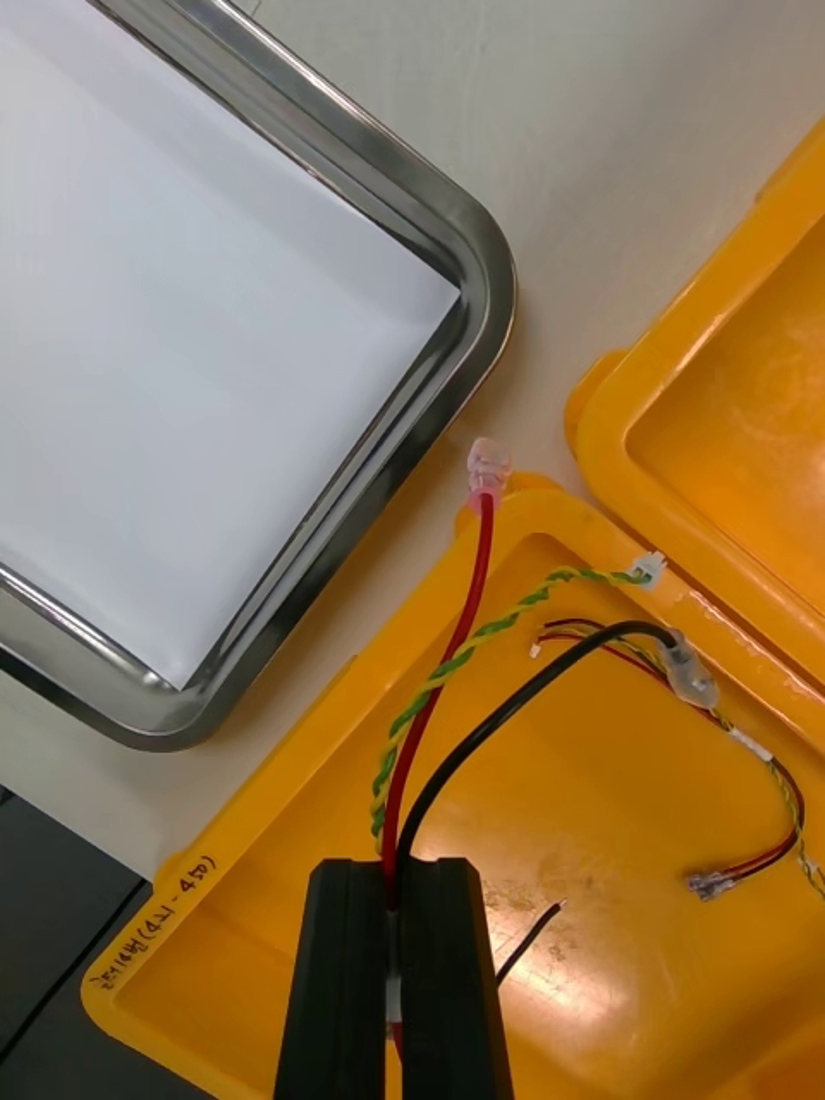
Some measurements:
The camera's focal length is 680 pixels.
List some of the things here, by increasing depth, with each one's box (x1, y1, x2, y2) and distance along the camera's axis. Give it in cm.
white paper sheet: [0, 0, 457, 686]; 26.6 cm
yellow plastic tray: [567, 125, 825, 684]; 26.7 cm
silver metal tray: [0, 0, 516, 751]; 29.0 cm
yellow plastic tray: [82, 478, 825, 1100]; 31.6 cm

